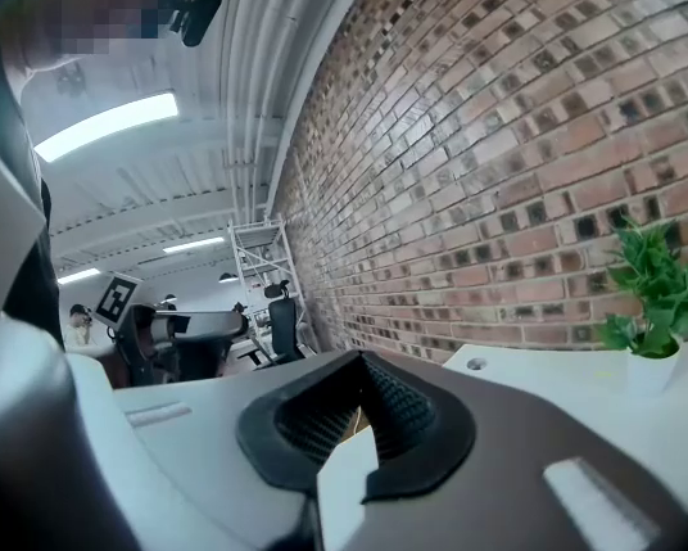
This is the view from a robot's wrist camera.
distance from the surface at (252,391) to the surface at (397,433) is roughly 6.6 centimetres
The surface at (494,127) appears at a camera distance of 30.3 centimetres.
The estimated depth of the surface at (434,186) from the camera is 51.3 centimetres.
